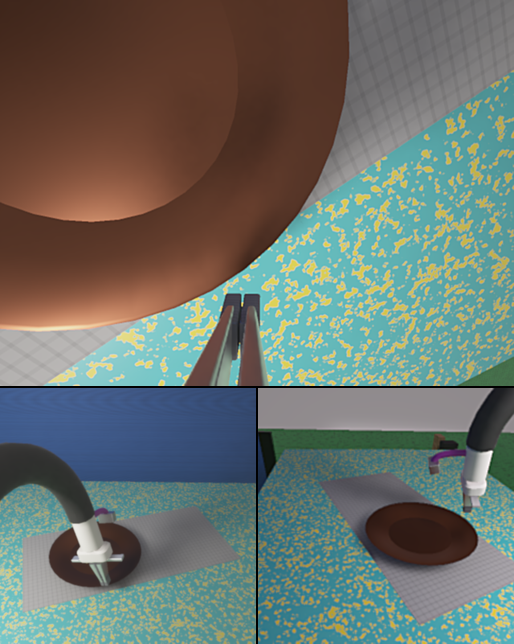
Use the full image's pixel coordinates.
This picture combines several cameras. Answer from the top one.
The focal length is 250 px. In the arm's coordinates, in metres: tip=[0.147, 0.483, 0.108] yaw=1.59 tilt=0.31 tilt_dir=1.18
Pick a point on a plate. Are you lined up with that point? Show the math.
Plate: pixel (155, 147)
Spot straight below the gripper: (231, 265)
Error right in the image ≈ -0.038 m
Error up in the image ≈ 0.081 m
Image right, in the arm's axes = (cos(yaw), sin(yaw)) = (cos(1.59), sin(1.59)) = (-0.019, 1.000)
Image up, in the arm's axes = (-sin(yaw), cos(yaw)) = (-1.000, -0.019)
Move = error right × image right + error up × image up = -0.038 × (-0.019, 1.000) + 0.081 × (-1.000, -0.019) = (-0.080, -0.040) m
Target = tip + move = (0.147, 0.483) + (-0.080, -0.040) = (0.067, 0.443) m
Length of the move = √((-0.080)² + (-0.040)²) = 0.089 m
Lined up (within 0.02 m)? 0.089 ≥ 0.02, so no
